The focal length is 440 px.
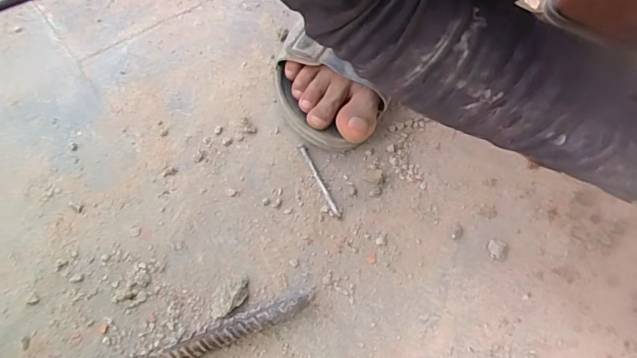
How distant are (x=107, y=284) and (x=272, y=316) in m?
0.123

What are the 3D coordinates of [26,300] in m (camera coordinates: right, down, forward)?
(-0.205, 0.085, 0.312)

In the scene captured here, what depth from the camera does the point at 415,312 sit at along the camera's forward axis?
0.317m

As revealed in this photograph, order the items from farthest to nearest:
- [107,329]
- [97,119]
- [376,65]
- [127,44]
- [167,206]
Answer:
[127,44], [97,119], [167,206], [107,329], [376,65]

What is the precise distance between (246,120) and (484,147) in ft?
0.691

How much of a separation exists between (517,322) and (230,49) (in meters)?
0.348

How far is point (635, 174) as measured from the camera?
0.217 metres

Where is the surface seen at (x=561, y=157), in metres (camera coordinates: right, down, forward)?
(0.126, -0.011, 0.230)

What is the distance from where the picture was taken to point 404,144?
387mm

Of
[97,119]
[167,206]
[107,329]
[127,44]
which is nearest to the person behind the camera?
[107,329]

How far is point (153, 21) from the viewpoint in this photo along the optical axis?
457mm

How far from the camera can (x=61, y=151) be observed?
1.229 ft

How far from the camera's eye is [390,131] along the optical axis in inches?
15.48

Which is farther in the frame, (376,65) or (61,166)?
(61,166)

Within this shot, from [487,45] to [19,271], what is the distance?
1.127 feet

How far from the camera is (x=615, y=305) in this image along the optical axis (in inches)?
12.69

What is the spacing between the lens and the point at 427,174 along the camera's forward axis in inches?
14.73

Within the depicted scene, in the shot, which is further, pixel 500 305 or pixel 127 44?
pixel 127 44

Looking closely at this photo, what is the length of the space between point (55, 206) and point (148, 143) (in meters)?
0.086

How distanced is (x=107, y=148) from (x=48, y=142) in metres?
0.051

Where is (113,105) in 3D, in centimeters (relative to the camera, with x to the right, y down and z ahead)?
(-18.5, -6.6, 40.0)

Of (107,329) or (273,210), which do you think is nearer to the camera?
(107,329)

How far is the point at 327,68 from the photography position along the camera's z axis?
37.7 cm
